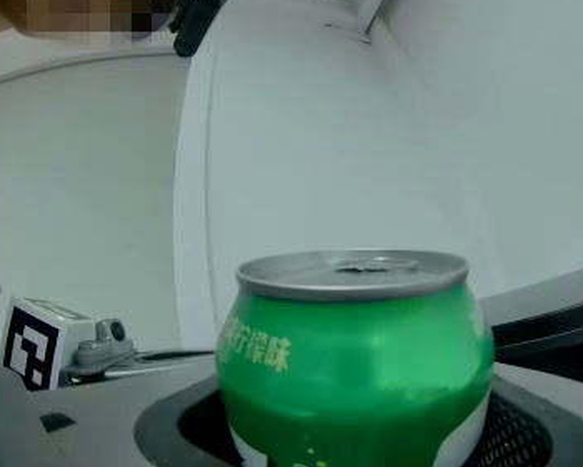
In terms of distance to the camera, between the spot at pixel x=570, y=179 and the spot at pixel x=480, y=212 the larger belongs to the spot at pixel x=480, y=212.
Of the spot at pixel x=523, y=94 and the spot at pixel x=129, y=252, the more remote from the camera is the spot at pixel x=129, y=252.
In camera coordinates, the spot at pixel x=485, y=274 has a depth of 778 millimetres.
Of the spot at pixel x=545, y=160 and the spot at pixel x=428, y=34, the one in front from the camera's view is the spot at pixel x=545, y=160.
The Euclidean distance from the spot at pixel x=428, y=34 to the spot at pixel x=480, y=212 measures 938 millimetres.
